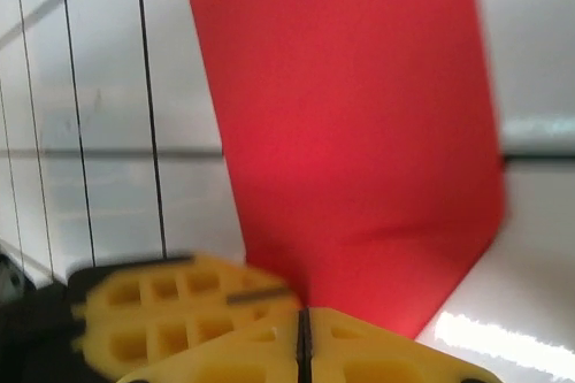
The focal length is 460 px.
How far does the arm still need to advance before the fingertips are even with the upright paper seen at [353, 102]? 2 inches.
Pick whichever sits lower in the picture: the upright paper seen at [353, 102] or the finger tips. The finger tips.
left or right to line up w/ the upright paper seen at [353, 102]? Right.
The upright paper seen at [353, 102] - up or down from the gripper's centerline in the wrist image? Up.
